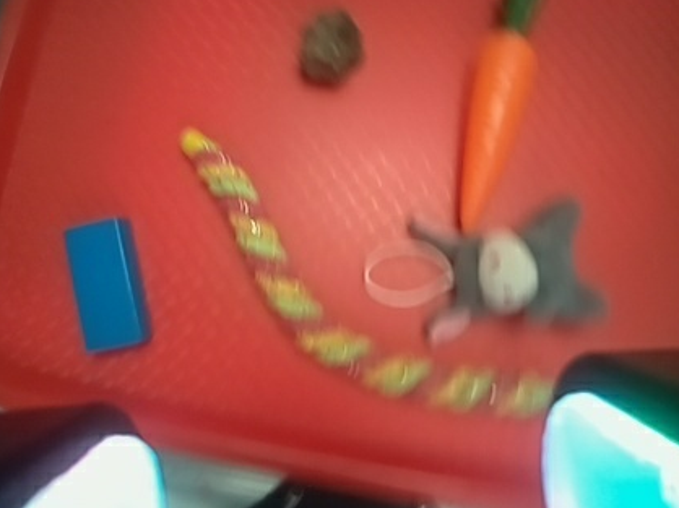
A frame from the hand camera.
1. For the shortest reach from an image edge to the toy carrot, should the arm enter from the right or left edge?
right
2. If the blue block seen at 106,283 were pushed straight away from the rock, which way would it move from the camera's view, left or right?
left
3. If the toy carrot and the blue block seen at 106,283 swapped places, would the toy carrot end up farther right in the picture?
no
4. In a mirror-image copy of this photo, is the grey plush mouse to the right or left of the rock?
left
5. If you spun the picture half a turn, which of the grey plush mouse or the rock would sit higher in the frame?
the grey plush mouse
